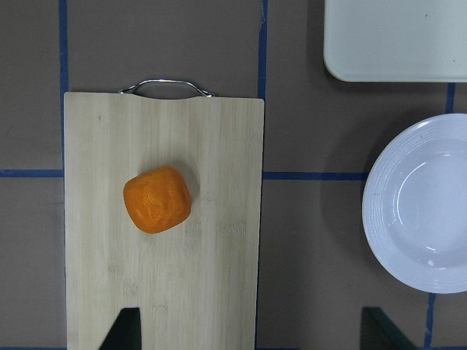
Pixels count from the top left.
gripper tip distance to the round plate at pixel column 414, row 213 (cm): 39
gripper advance to level with the orange at pixel column 158, row 201 (cm): 22
the orange at pixel column 158, row 201 alignment move from the gripper's centerline (cm; positive means right and up): (-8, 2)
